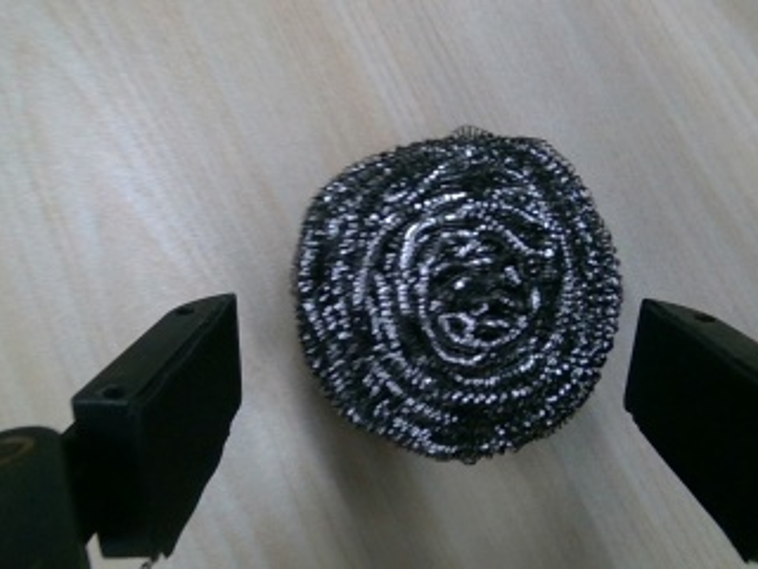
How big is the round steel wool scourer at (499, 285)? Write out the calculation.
Physical span ≈ 5.4 cm
Edges: (304, 345), (615, 250)
Span in the image = √((615 - 304)² + (345 - 250)²) = 325 px
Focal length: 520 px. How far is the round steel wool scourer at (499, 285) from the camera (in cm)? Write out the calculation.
Depth = focal length · physical span / span in the image = 520 · 5.4 / 325 = 8.6 cm
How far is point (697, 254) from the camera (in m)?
0.120
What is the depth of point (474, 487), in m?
0.120
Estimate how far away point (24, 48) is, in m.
0.122
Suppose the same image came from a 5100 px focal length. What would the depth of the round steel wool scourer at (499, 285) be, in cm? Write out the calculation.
Depth = focal length · physical span / span in the image = 5100 · 5.4 / 325 = 84.7 cm
